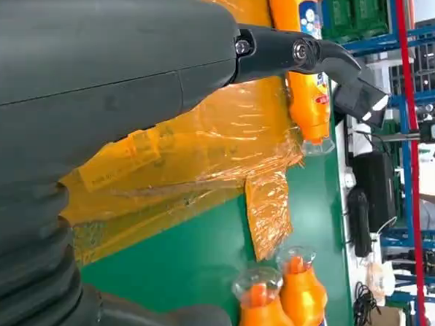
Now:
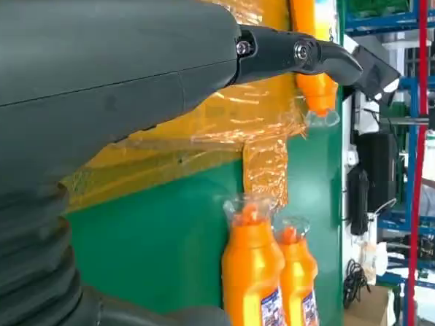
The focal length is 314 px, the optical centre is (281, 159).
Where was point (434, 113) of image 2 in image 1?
[424, 127]
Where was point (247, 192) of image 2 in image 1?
[252, 226]
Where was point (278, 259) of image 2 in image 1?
[287, 291]
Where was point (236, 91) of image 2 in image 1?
[235, 130]
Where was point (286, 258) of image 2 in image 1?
[295, 288]
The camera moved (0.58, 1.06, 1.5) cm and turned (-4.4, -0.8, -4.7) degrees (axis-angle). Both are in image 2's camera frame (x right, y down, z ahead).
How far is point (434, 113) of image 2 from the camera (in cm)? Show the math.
Match in image 1: (424, 127)
Lens distortion: small
With the camera's turn undone = (424, 127) rotated by (4.4, 0.8, 4.7) degrees = (434, 114)
Shift in y = 114 - 113 = 1 px, too small to triangulate
Estimated depth ~ 330.6 cm
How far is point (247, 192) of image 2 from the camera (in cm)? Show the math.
Match in image 1: (252, 226)
Lens distortion: small
With the camera's turn undone = (252, 226) rotated by (4.4, 0.8, 4.7) degrees = (252, 199)
Shift in y = 199 - 192 = 7 px, too small to triangulate
Estimated depth ~ 42.8 cm
